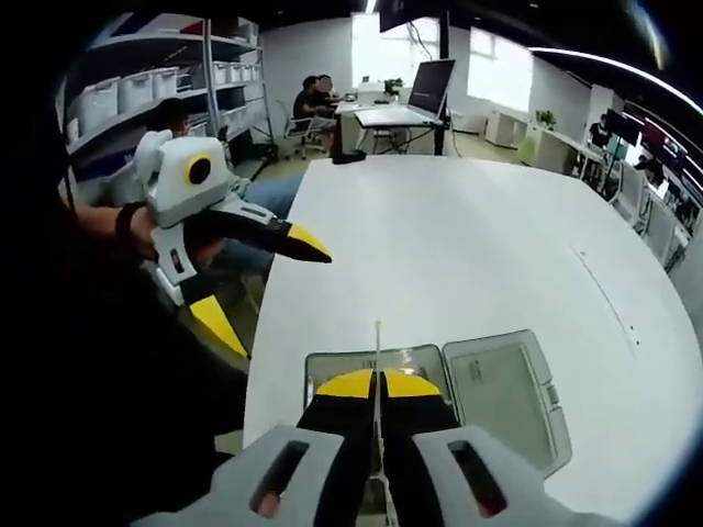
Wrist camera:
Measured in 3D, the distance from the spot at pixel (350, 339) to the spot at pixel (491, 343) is 15.0 centimeters.
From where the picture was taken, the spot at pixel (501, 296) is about 28.0 centimeters away.
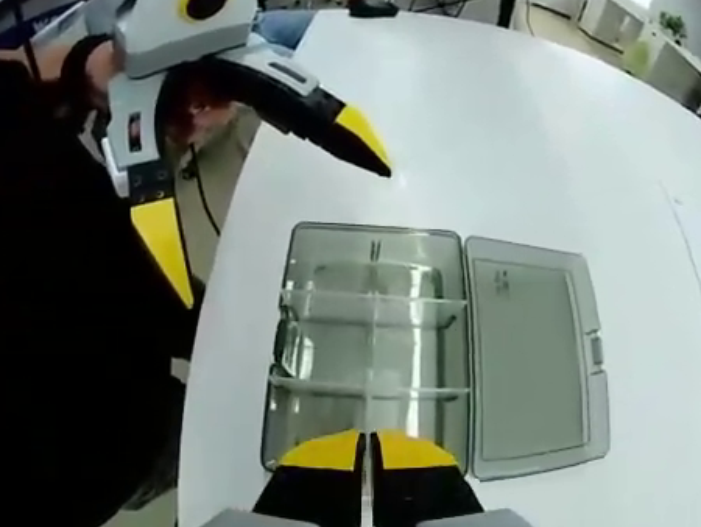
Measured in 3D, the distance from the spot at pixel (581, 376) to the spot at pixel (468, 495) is 20.1 centimeters.
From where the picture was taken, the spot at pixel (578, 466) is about 17.4 centimeters away.
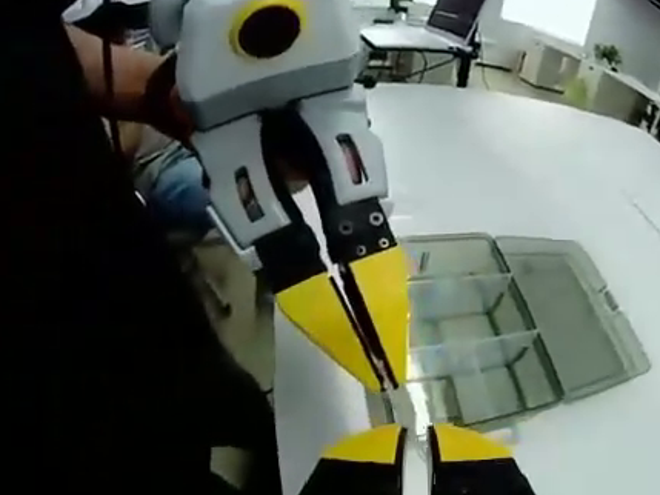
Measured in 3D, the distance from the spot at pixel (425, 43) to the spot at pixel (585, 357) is 84.5 centimeters.
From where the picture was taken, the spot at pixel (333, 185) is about 12.6 centimeters away.
